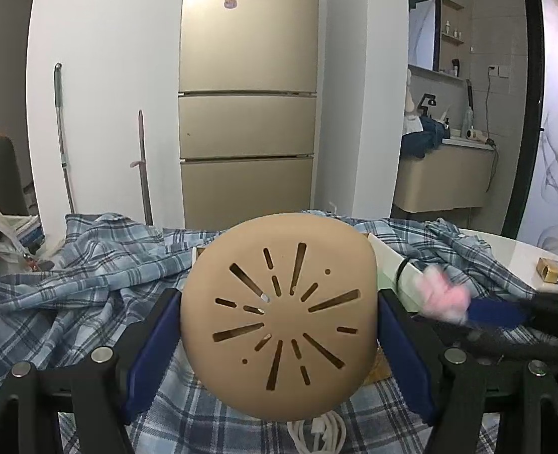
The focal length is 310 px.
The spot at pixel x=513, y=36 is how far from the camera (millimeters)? 1327 millimeters.
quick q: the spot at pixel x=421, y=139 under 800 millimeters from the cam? Nope.
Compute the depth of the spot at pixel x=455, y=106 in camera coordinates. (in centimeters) 184.6 centimeters.
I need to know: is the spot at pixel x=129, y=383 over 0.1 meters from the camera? Nope.
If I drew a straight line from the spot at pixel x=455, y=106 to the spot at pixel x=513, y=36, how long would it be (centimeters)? 72.7 centimeters.
